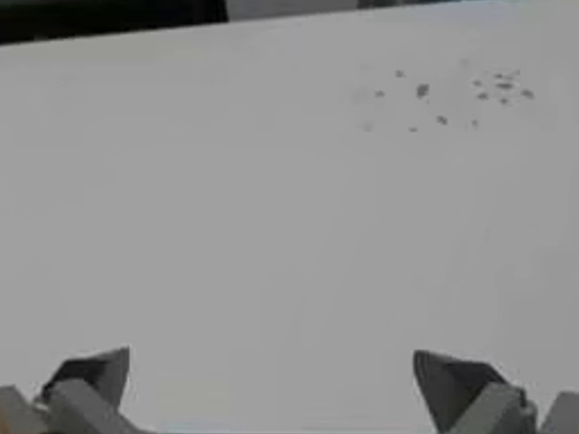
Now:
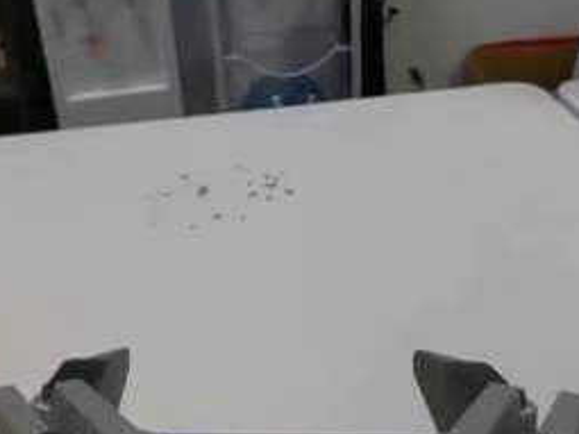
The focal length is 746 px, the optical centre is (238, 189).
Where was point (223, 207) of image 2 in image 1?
[445, 110]
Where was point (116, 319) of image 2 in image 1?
[329, 232]
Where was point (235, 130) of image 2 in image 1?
[449, 22]
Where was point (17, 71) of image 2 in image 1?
out of view
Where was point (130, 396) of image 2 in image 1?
[351, 323]
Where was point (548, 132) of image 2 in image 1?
out of view
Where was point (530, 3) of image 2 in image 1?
out of view
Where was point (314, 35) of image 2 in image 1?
out of view
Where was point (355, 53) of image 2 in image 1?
out of view
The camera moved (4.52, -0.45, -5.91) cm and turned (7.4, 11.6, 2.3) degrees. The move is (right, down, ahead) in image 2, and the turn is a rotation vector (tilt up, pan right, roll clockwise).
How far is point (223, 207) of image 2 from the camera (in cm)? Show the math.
Same point in image 1: (445, 110)
Lens distortion: small
With the camera's turn undone = (445, 110) rotated by (-7.4, -11.6, -2.3) degrees = (287, 203)
Parallax in x = 287 - 223 = 64 px
Pixels from centre = 287 - 238 = 49 px
Depth = (focal length * move right - pixels from centre * move ahead) / parallax = (746 * 4.52 - 49 * (-5.91)) / 64 = (3371.92 - (-289.59)) / 64 = 3661.51 / 64 = 57.2 cm
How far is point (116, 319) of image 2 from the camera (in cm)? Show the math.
Same point in image 1: (329, 232)
Lens distortion: small
With the camera's turn undone = (329, 232) rotated by (-7.4, -11.6, -2.3) degrees = (181, 329)
Parallax in x = 181 - 116 = 65 px
Pixels from centre = 181 - 238 = -57 px
Depth = (focal length * move right - pixels from centre * move ahead) / parallax = (746 * 4.52 - (-57) * (-5.91)) / 65 = (3371.92 - 336.87) / 65 = 3035.05 / 65 = 46.7 cm
